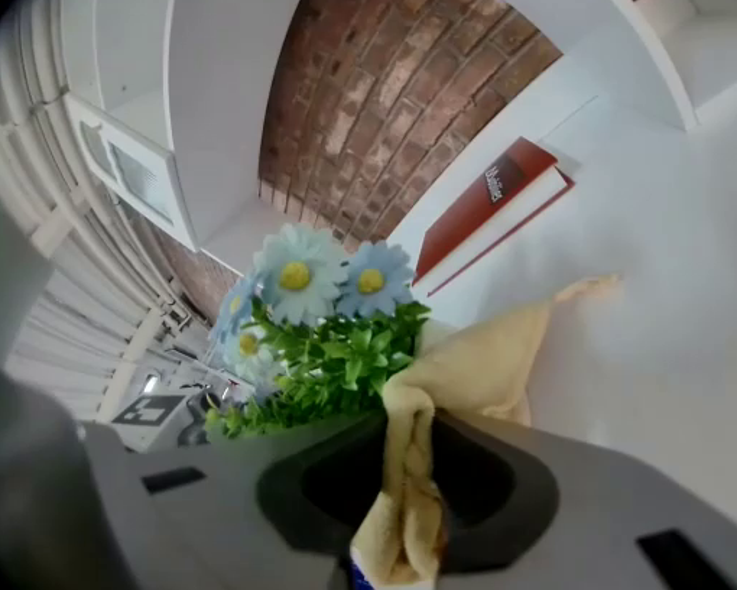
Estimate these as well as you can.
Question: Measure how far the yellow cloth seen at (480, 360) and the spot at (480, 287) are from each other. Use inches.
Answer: Measured point to point, the yellow cloth seen at (480, 360) and the spot at (480, 287) are 5.6 in apart.

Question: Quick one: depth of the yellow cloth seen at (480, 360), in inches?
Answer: Relative to the camera, the yellow cloth seen at (480, 360) sits at a depth of 4.3 in.

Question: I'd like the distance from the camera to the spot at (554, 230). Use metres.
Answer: From the lens, the spot at (554, 230) is about 0.157 m away.

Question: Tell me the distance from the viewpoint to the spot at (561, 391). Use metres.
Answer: The spot at (561, 391) appears at a camera distance of 0.090 m.

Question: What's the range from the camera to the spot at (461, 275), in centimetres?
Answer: The spot at (461, 275) has a depth from the camera of 28.2 cm.

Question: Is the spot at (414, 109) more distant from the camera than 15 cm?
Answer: Yes

